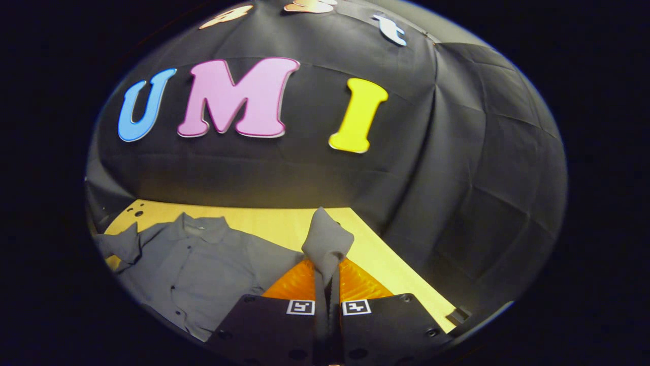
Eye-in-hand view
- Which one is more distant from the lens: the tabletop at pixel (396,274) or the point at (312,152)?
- The point at (312,152).
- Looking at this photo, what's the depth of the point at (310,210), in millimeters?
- 679 mm.
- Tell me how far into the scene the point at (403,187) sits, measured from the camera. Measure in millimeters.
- 718 mm.
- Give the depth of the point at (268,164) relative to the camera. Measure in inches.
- 20.7 in.
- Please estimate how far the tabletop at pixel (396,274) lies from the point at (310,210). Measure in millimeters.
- 446 mm.
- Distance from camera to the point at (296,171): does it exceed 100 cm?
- No.
